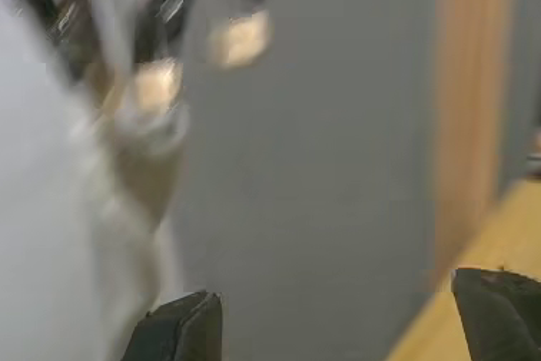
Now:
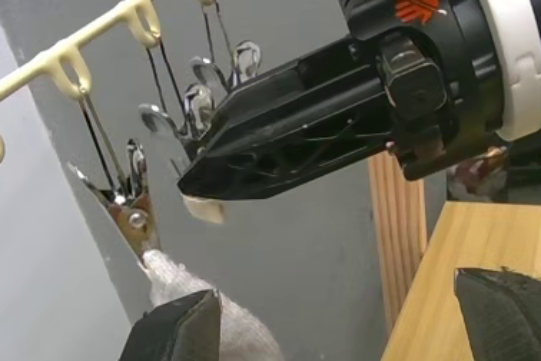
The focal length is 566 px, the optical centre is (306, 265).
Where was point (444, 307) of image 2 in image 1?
hidden
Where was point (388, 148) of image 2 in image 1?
moved
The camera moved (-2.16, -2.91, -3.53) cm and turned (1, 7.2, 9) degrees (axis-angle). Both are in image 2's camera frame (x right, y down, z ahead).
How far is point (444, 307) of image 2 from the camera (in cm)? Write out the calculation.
In image 1: hidden, so can't triangulate
Depth by eye ≈ 45.2 cm
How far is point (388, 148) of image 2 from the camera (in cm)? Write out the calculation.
In image 1: it moved, so can't triangulate
Depth by eye ≈ 17.4 cm
